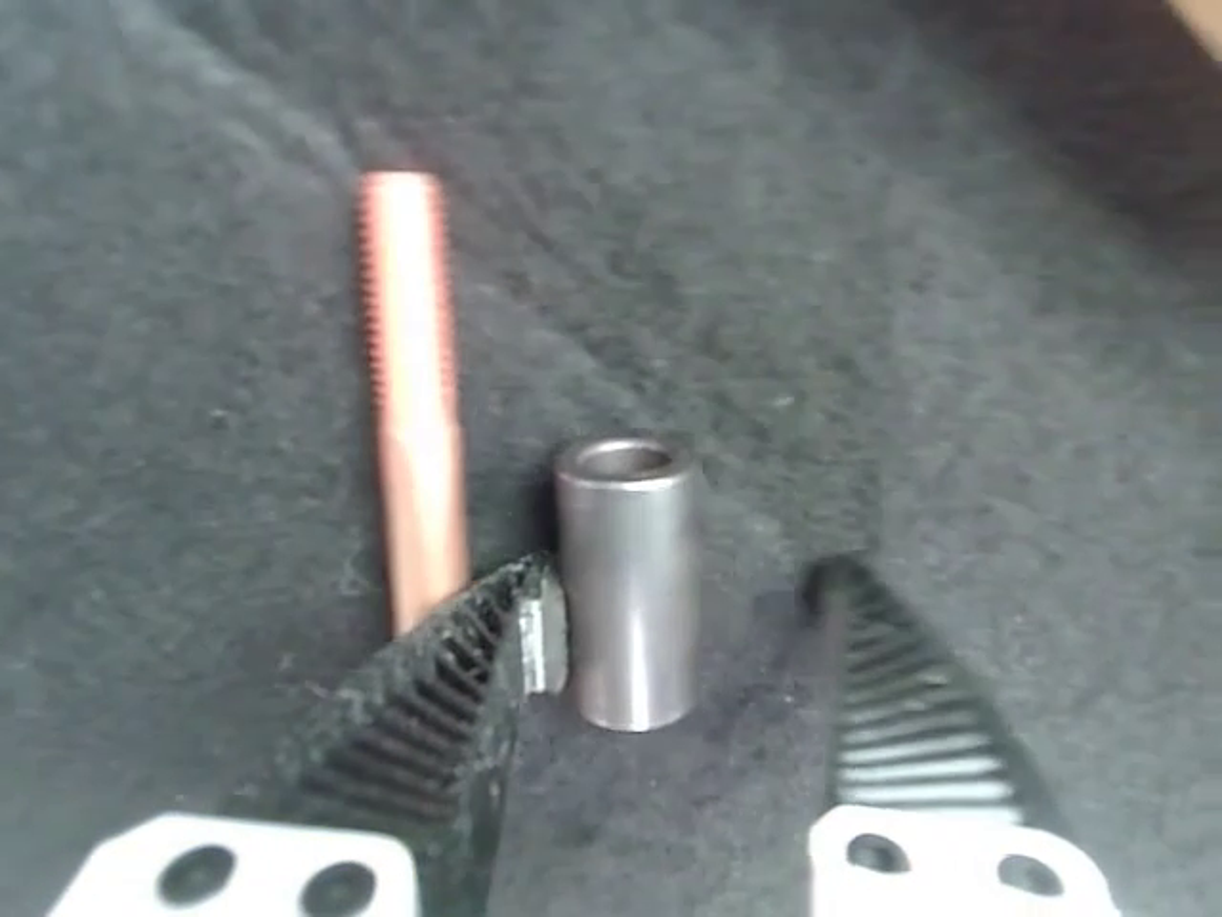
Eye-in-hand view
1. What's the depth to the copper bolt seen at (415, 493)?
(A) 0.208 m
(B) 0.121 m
(B) 0.121 m
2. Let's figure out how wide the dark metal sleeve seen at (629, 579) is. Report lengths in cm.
1.9 cm
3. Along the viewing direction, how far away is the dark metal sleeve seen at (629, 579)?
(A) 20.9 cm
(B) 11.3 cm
(B) 11.3 cm
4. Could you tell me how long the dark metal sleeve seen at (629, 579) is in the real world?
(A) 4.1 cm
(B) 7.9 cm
(A) 4.1 cm
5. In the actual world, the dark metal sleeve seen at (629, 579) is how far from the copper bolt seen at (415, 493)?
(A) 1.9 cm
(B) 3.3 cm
(B) 3.3 cm
